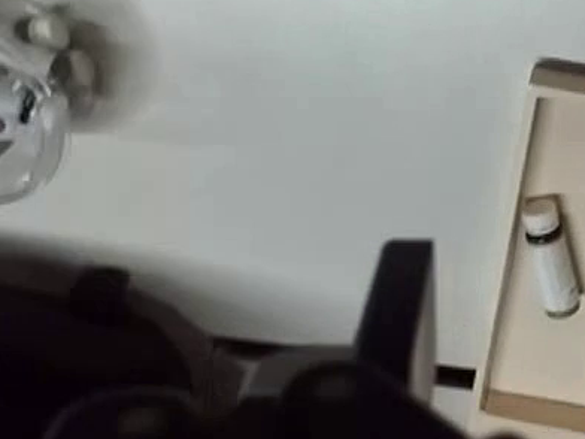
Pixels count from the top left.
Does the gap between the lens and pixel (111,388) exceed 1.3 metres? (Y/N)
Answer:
N.
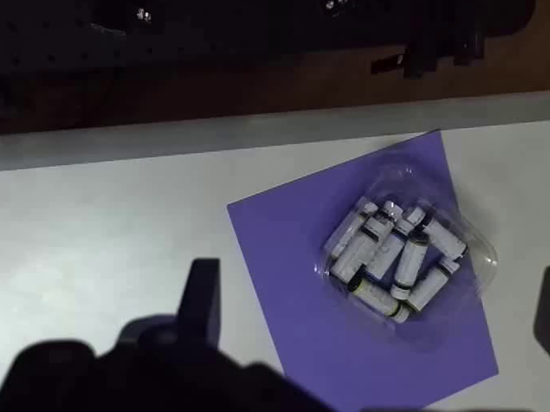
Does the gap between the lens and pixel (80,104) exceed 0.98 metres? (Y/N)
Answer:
Y.
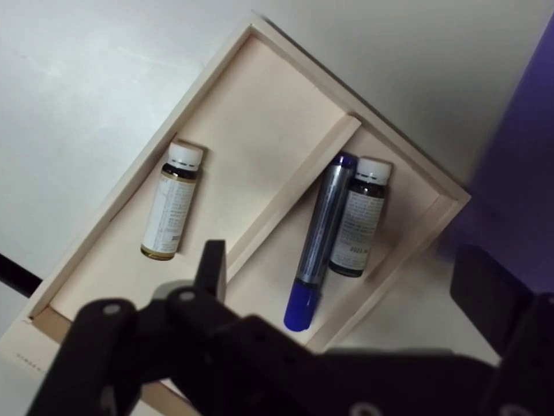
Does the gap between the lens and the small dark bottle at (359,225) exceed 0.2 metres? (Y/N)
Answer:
Y.
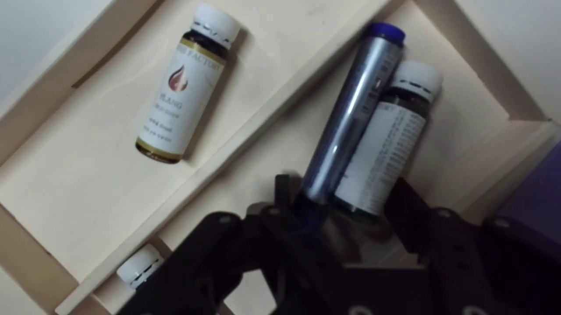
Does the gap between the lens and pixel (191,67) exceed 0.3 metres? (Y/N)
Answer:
N.
